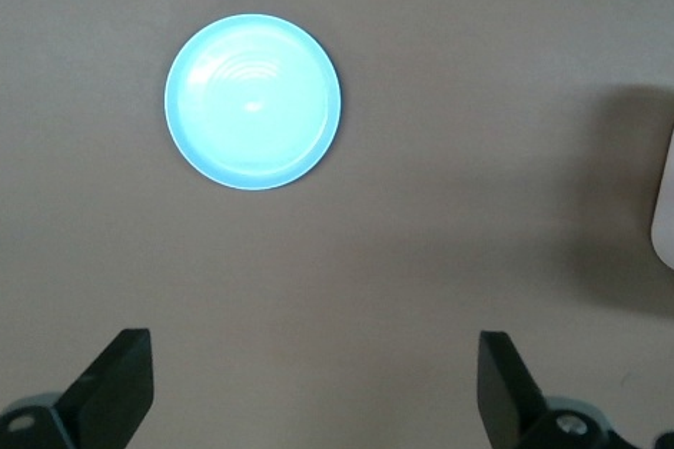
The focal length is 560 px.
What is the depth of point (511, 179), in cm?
62.0
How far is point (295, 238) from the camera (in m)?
0.62
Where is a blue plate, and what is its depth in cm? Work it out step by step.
Position in the image: (254, 93)
Endpoints: (165, 102), (339, 102)
Apparent span = 339 - 165 = 174 px
True span ~ 18.4 cm
Depth = focal length * true span / apparent span = 560 * 18.4 / 174 = 59.2 cm
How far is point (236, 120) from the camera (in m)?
0.60
